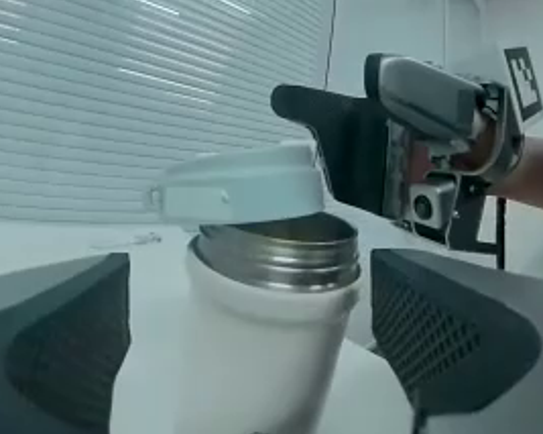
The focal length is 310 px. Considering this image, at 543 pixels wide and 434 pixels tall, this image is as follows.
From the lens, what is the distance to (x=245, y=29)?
61.5 centimetres

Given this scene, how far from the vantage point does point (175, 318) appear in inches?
13.49

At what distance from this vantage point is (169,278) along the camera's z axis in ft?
1.408

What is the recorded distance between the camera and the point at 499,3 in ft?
7.229

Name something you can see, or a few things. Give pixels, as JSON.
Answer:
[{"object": "cup", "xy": [259, 377]}]

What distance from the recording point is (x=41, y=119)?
16.51 inches

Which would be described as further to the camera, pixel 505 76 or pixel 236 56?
pixel 236 56

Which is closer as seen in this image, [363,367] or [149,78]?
[363,367]

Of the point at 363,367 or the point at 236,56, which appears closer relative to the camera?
the point at 363,367

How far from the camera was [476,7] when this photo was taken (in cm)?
205.4

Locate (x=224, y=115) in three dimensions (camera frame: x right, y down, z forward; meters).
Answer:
(-0.105, -0.225, 0.656)

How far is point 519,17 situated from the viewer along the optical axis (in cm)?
213.6

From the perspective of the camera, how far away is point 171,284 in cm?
41.3

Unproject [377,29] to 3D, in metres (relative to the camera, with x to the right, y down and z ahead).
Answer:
(0.425, -0.685, 0.988)

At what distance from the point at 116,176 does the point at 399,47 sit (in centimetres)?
122.2

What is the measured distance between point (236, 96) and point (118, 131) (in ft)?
0.926

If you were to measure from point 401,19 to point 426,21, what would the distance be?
0.330 metres

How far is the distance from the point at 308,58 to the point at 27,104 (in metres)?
0.700
